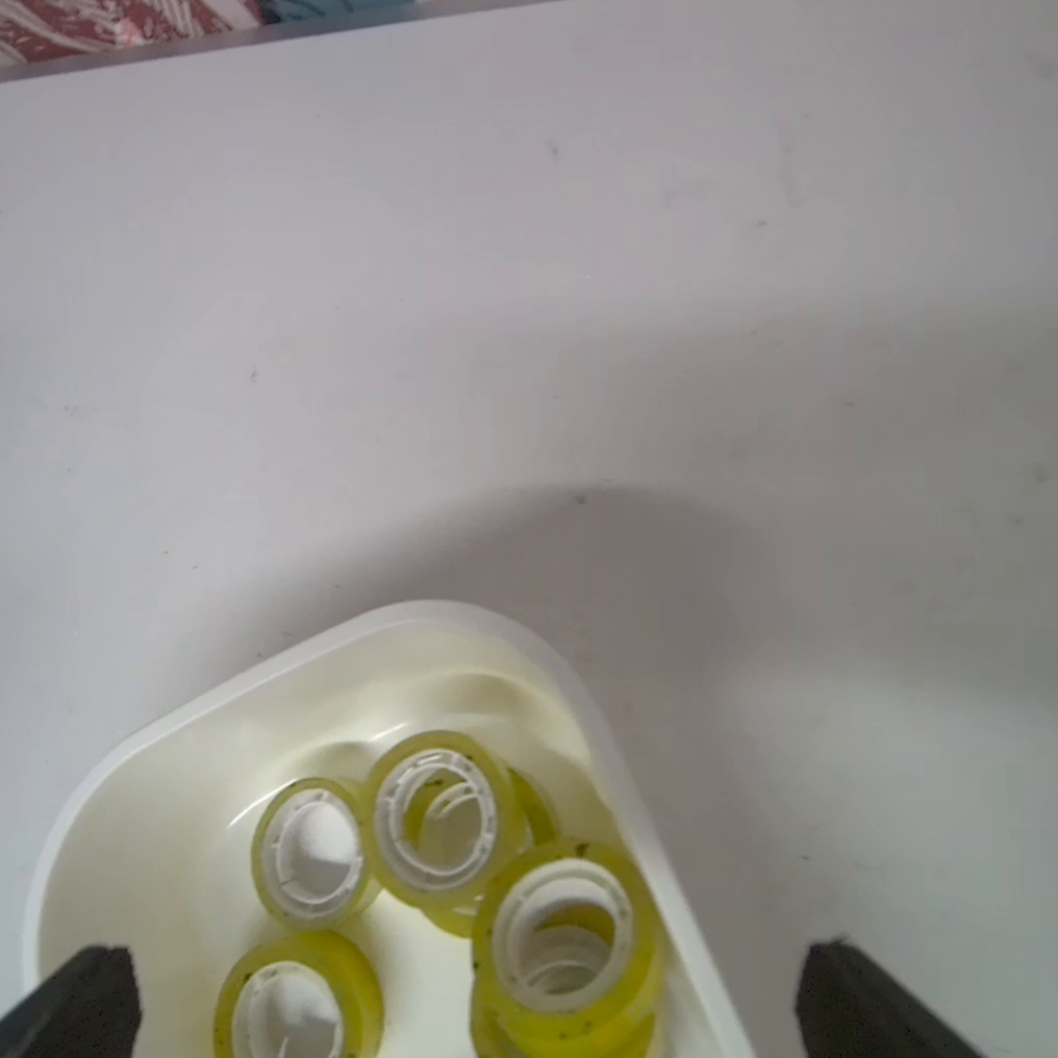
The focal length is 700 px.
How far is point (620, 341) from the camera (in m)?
0.264
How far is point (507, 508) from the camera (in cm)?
25.7
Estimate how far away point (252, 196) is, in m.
0.326
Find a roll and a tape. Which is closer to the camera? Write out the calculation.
Roll: pixel (565, 932), depth ≈ 18.4 cm
Tape: pixel (302, 992), depth ≈ 22.4 cm
Compare the depths: 18.4 < 22.4
Closer: roll
